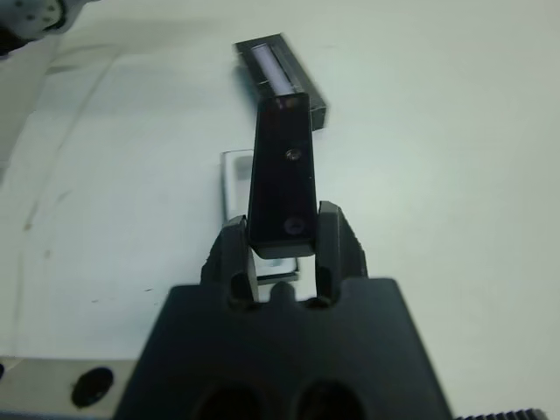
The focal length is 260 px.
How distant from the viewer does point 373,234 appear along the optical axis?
0.207 meters

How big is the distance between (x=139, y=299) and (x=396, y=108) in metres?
0.286

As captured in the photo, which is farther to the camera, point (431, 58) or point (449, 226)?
point (431, 58)

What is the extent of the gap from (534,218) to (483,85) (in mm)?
164

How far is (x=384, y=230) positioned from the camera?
8.21 inches

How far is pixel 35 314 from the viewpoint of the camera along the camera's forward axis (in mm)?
176

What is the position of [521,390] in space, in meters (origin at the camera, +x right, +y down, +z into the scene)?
(0.153, 0.109, 0.164)

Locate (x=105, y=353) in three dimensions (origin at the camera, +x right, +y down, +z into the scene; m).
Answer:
(-0.120, 0.084, 0.168)

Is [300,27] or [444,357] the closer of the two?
[444,357]

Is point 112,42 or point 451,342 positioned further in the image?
point 112,42

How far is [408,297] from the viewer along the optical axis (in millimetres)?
187

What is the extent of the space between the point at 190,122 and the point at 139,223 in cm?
10.8

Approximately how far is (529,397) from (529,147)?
0.222 metres

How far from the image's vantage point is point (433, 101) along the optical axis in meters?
0.270

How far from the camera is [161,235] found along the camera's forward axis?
7.93 inches

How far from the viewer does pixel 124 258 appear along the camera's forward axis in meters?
0.194

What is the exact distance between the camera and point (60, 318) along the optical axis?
0.576ft
